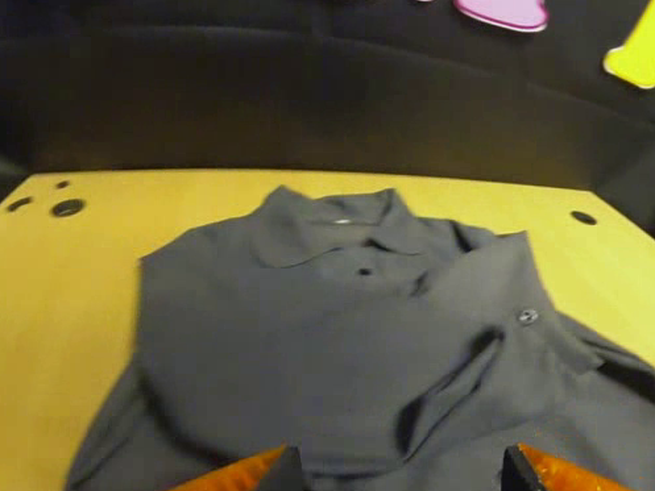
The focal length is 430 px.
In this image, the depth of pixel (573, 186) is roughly twenty-nine inches.
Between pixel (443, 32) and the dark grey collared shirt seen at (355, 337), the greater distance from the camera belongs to pixel (443, 32).
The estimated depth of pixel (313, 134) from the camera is twenty-four inches.
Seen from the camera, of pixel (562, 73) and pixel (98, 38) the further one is pixel (562, 73).
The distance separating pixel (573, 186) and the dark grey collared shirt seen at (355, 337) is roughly twenty-six inches.
